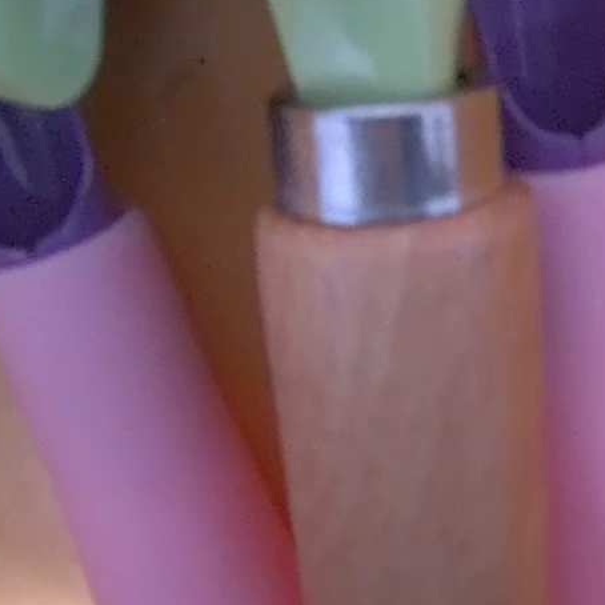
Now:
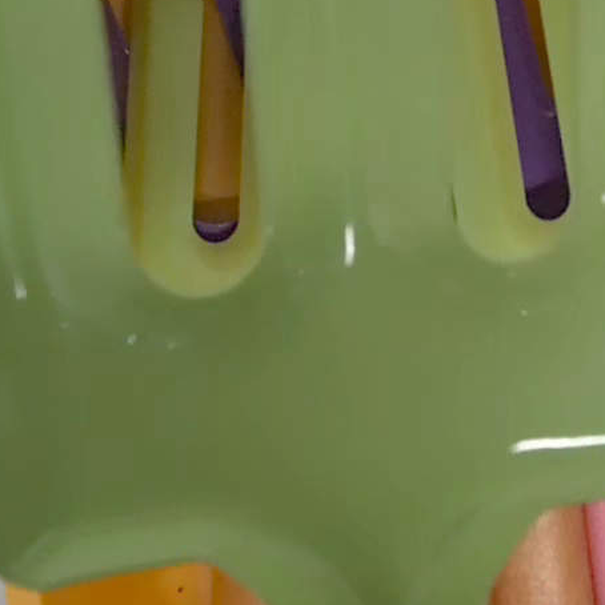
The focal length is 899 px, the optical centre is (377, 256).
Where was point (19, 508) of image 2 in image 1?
moved
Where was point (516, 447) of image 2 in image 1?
moved
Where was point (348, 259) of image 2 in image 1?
moved
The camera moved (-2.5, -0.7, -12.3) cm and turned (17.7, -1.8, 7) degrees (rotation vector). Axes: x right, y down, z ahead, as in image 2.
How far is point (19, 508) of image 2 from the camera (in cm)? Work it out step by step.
In image 1: it moved, so can't triangulate
Estimated depth ≈ 7.9 cm
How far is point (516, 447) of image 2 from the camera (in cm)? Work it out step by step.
In image 1: it moved, so can't triangulate
Estimated depth ≈ 8.0 cm
